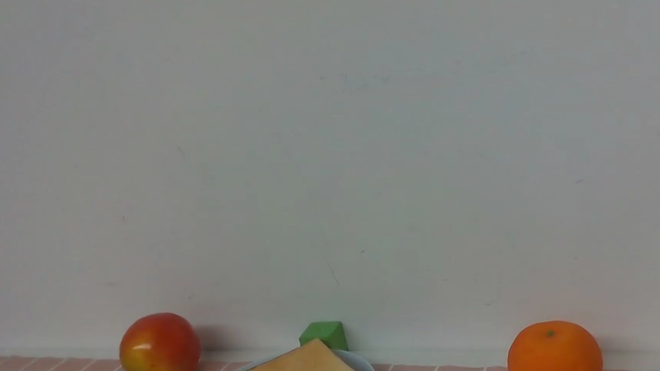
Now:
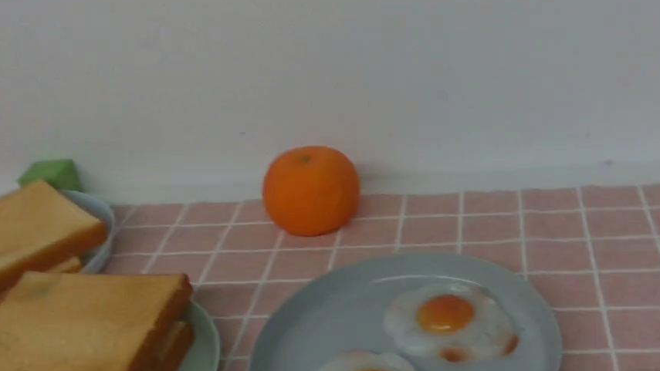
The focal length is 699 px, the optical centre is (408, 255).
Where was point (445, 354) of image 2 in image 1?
out of view
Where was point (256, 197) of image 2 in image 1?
[500, 364]
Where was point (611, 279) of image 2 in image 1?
out of view
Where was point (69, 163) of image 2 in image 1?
[339, 325]
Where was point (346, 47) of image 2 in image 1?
[594, 232]
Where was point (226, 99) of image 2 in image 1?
[478, 275]
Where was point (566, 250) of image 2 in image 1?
out of view
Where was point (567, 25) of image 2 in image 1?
out of view
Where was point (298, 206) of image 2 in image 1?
out of view
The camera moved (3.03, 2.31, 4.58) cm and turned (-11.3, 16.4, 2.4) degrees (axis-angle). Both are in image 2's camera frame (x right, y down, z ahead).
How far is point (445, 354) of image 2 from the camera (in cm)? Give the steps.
In image 1: out of view, so can't triangulate
Depth by eye ≈ 42.6 cm
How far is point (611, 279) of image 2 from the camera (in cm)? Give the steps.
In image 1: out of view, so can't triangulate
Depth by eye ≈ 47.3 cm
